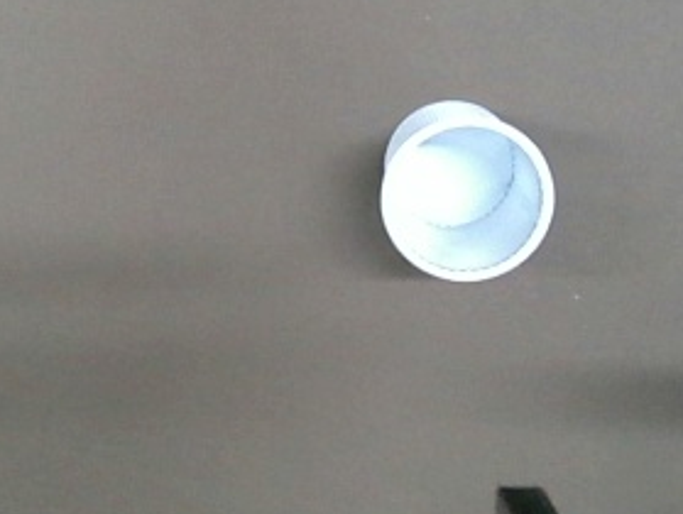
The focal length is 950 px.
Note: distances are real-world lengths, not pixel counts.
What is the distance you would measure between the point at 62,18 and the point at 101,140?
8.1 cm

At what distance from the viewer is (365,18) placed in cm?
57.7

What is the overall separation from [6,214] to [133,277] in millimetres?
94

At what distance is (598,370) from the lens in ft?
2.116

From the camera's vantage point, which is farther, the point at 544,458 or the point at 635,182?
the point at 544,458

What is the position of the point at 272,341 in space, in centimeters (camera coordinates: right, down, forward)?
(-4.7, 5.6, 63.8)

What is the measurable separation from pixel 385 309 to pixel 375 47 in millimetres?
171

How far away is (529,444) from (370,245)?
0.175 meters

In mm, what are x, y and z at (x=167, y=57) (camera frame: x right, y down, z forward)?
(-110, -126, 583)

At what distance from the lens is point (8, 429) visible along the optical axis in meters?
0.657

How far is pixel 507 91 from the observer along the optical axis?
0.592 m

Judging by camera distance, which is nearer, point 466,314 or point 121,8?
point 121,8

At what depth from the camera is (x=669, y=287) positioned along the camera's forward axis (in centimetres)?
62.9

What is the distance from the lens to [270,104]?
0.592 meters

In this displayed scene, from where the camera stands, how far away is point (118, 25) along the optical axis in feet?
1.894

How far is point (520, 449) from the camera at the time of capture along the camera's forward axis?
0.661m

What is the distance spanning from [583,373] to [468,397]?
7.7 centimetres

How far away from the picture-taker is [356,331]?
636 mm

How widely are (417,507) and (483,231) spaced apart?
0.214m

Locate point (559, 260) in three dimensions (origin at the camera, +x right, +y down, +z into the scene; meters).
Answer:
(0.138, 0.001, 0.623)
